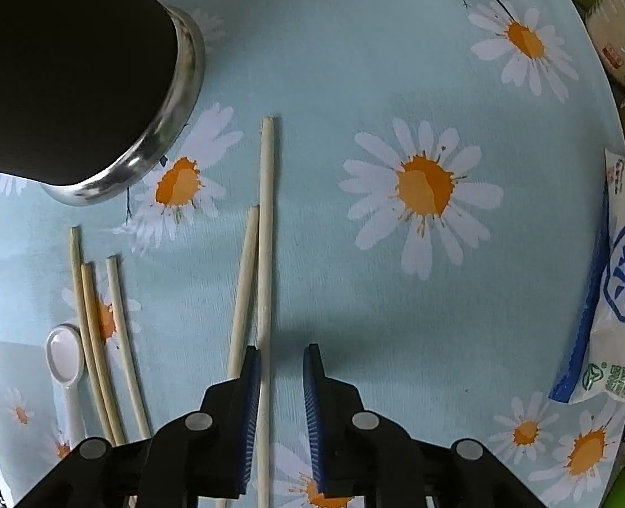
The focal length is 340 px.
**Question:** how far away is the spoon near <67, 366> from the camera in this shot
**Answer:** 5.6 in

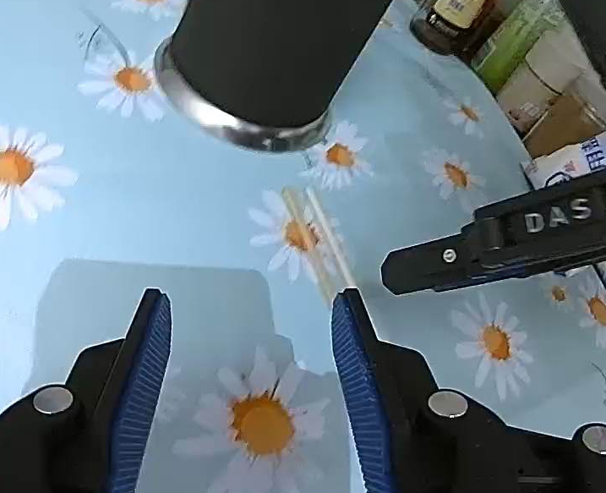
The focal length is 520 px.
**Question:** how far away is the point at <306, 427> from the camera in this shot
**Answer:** 8.5 in

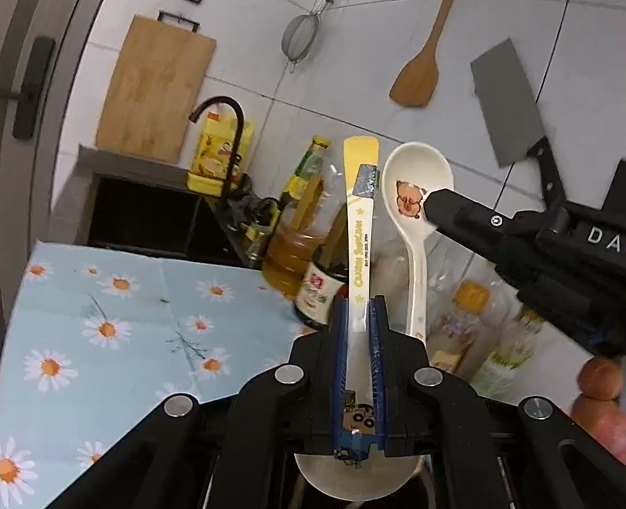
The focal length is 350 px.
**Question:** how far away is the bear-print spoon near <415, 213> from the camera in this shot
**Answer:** 6.6 in

